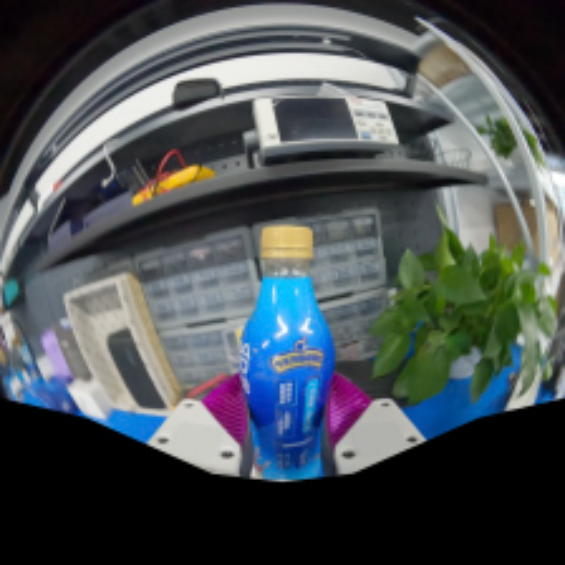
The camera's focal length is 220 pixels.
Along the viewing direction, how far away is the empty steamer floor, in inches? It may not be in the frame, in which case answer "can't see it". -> can't see it
what is distance of the spot at (450, 399) to the camera
Give it in inches. -> ~11.6 inches
